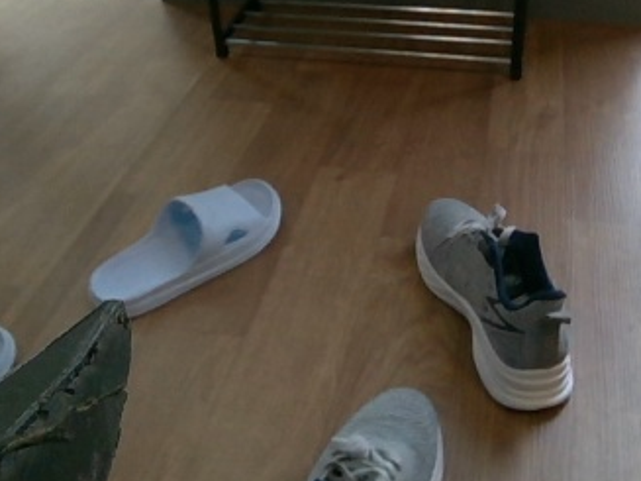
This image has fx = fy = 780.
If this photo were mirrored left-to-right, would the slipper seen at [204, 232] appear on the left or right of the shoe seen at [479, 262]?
Right

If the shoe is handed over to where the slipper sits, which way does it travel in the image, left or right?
Left

